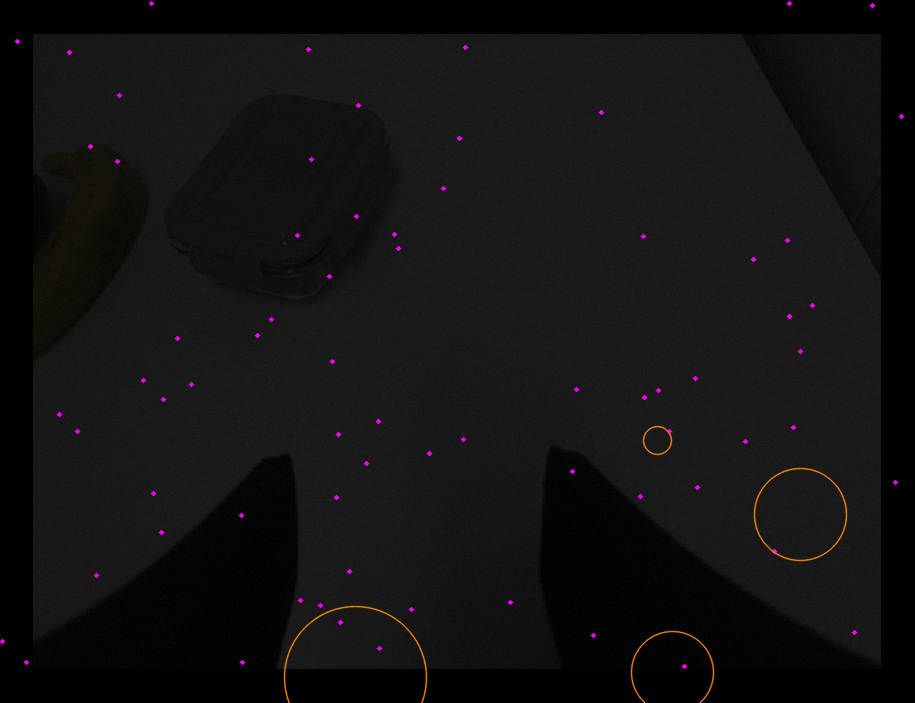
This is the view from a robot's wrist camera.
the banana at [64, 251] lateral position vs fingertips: left 205 mm
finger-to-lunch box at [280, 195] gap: 325 mm
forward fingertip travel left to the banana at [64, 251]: 322 mm
